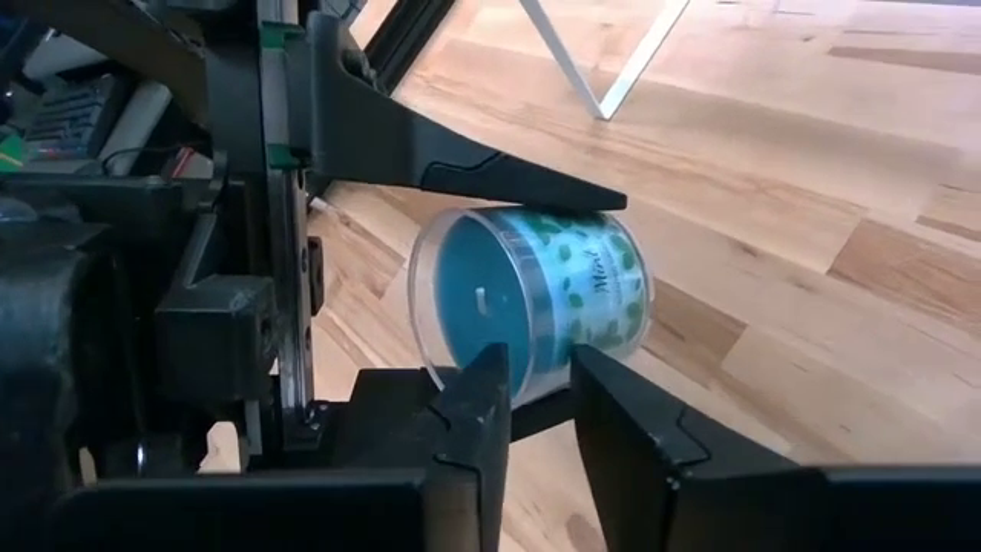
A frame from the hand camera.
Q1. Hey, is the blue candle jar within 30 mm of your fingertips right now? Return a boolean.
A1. true

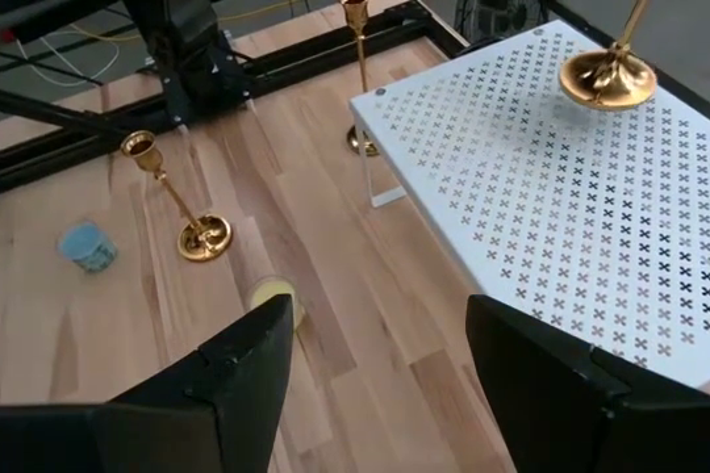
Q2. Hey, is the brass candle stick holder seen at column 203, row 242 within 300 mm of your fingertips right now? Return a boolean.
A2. false

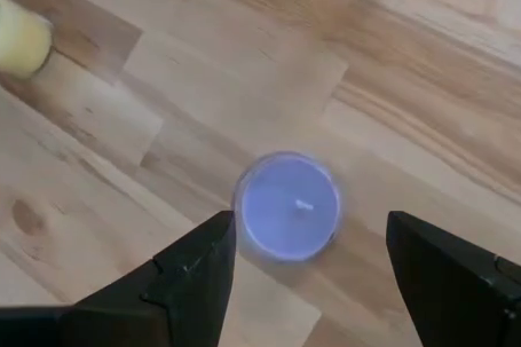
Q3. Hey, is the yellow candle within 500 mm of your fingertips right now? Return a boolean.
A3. true

